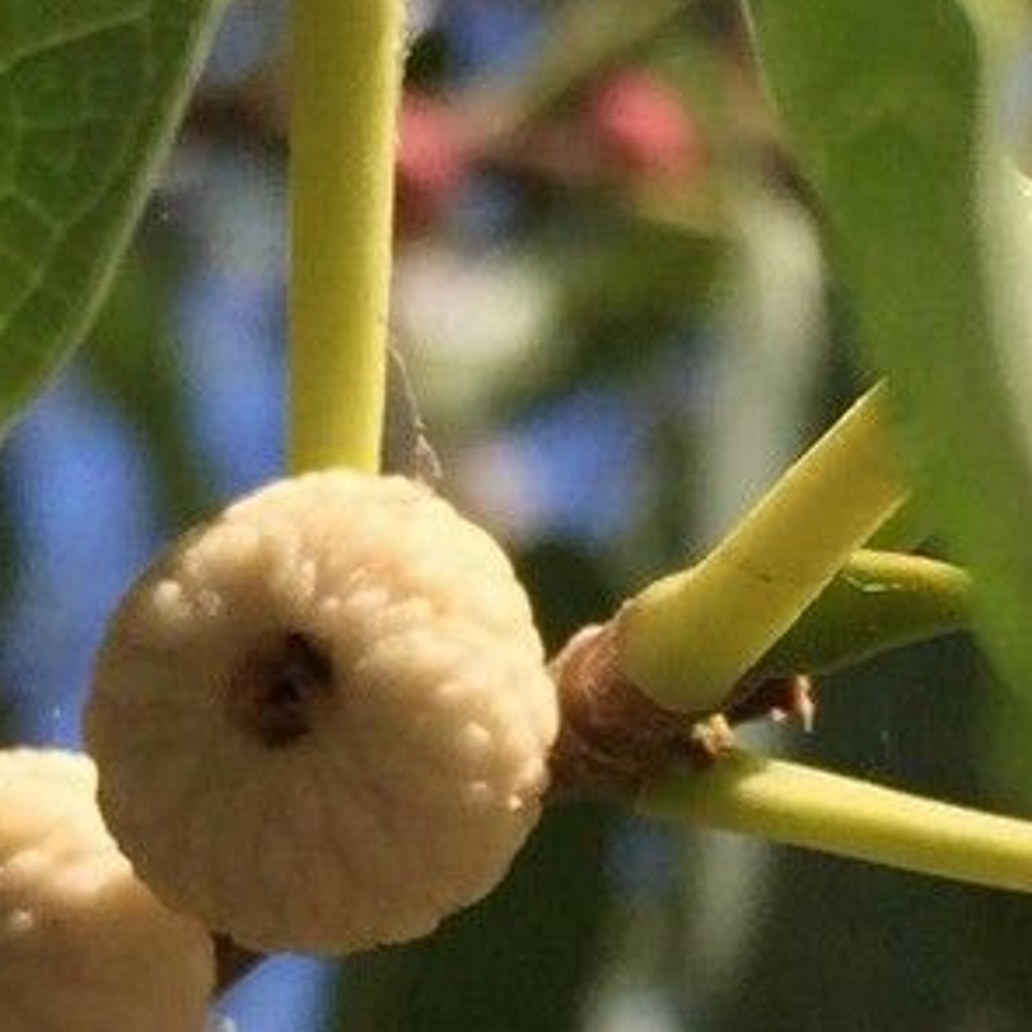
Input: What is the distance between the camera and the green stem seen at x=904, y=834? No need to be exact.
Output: I'd say 0.15 m.
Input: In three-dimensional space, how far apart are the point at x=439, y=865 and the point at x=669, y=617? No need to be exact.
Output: They're about 0.01 m apart.
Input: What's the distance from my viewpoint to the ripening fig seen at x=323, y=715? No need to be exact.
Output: The ripening fig seen at x=323, y=715 sits about 0.14 m away.
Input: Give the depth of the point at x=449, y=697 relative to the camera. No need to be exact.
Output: Around 0.14 m.
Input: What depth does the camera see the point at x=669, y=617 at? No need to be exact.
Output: It's 0.15 m away.
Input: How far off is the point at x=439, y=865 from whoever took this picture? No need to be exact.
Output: Close to 0.14 m.
